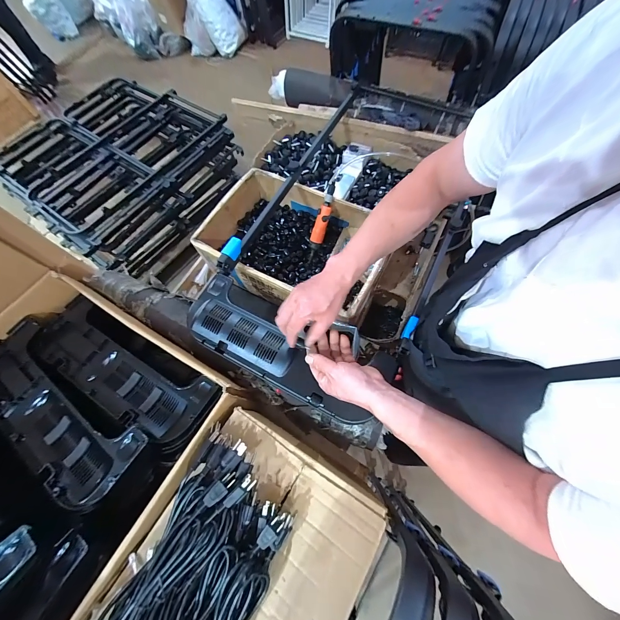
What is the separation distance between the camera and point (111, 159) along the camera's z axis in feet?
5.42

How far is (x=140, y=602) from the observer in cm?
36.5

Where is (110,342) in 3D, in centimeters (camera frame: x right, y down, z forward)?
(-48.9, 7.9, 65.8)

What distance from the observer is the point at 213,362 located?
25.22 inches

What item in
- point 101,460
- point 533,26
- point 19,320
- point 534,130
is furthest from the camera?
point 533,26

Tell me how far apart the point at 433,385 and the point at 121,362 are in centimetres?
69.1

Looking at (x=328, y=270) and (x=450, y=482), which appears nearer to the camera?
(x=450, y=482)

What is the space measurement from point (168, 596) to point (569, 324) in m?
0.60

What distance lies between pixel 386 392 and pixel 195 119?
218.5cm

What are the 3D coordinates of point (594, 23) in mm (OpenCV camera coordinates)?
(224, -225, 212)

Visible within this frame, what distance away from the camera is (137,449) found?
0.51 metres

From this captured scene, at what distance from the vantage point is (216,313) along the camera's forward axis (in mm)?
619

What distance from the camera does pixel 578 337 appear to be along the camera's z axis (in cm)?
22.9

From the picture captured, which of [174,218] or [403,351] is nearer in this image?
[403,351]

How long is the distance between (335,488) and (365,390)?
0.666 feet

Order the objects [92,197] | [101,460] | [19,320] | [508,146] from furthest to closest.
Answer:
[92,197]
[19,320]
[101,460]
[508,146]

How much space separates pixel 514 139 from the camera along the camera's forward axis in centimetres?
28.3

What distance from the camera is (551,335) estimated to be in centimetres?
25.0

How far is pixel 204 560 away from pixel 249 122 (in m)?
1.39

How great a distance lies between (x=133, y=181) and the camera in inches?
71.92

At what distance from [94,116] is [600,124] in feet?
9.47

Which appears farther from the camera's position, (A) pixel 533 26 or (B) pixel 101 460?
(A) pixel 533 26

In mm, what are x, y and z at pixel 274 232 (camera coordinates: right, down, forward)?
(-124, -268, 931)
